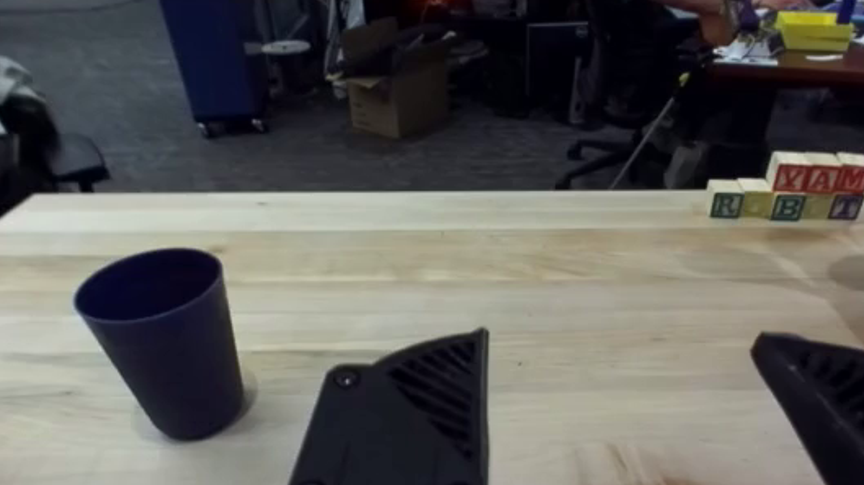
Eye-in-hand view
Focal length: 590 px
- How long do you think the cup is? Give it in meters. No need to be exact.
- Around 0.12 m, longest side.
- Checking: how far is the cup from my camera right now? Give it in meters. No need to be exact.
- Somewhere near 0.32 m.
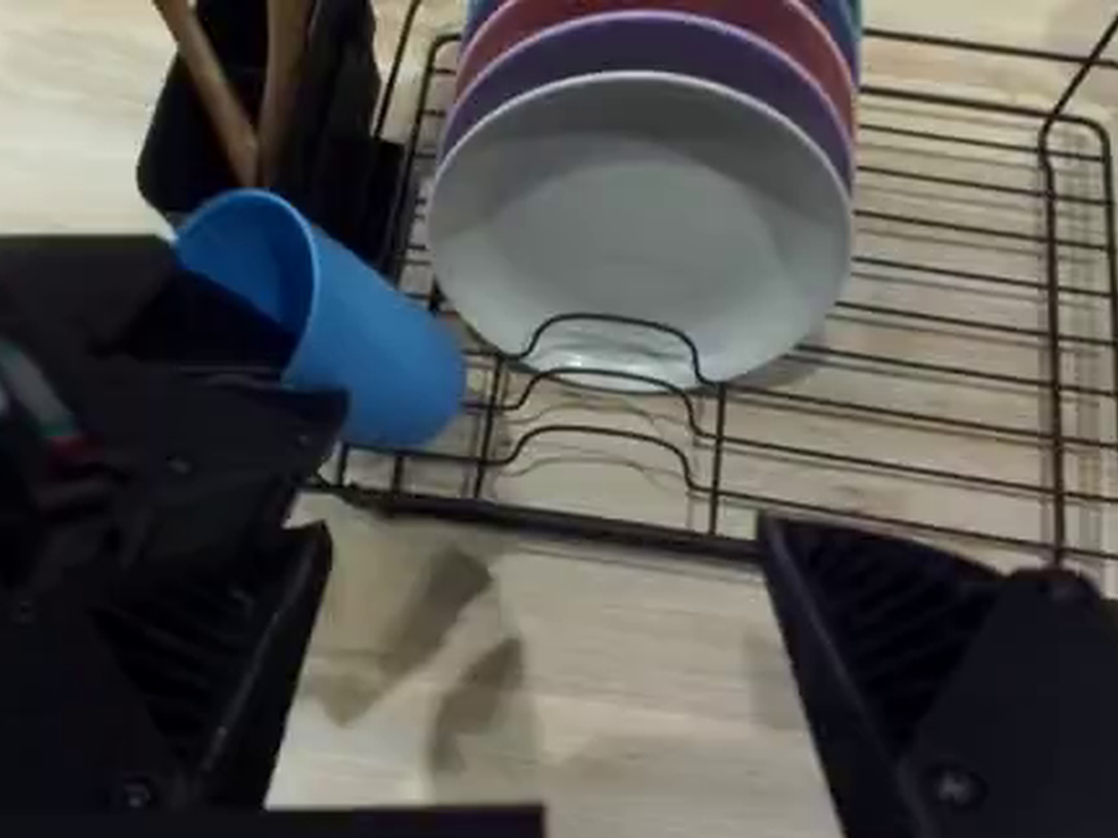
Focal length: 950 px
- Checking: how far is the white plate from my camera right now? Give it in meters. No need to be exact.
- Somewhere near 0.39 m.
